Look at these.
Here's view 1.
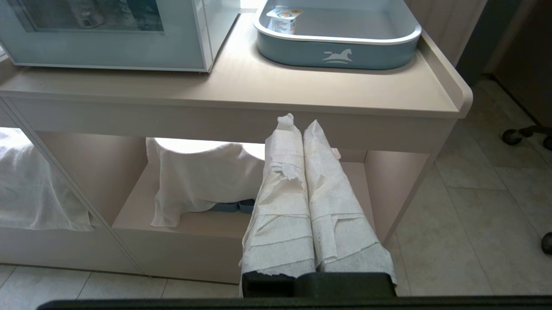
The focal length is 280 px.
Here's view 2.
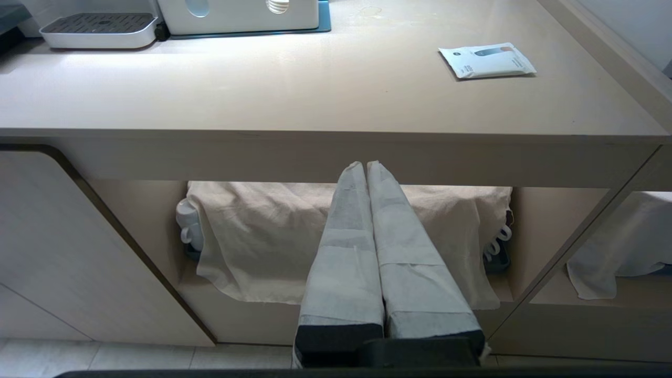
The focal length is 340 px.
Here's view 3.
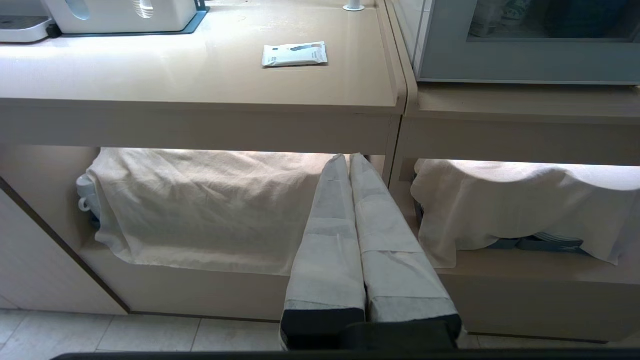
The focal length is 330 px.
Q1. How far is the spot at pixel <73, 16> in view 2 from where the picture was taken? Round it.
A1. Depth: 63 cm.

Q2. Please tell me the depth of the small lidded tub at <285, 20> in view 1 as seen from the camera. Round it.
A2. Somewhere near 56 cm.

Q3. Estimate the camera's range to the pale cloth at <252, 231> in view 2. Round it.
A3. It's 78 cm away.

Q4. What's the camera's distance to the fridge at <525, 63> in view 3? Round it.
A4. Roughly 50 cm from the viewpoint.

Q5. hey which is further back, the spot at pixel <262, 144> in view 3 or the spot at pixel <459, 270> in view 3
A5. The spot at pixel <459, 270> in view 3 sits farther back.

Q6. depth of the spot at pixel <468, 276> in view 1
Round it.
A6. Its depth is about 117 cm.

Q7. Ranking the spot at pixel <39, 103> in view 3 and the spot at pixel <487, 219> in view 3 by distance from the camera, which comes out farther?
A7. It would be the spot at pixel <487, 219> in view 3.

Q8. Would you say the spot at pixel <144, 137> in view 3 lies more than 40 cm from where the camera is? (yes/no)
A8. Yes.

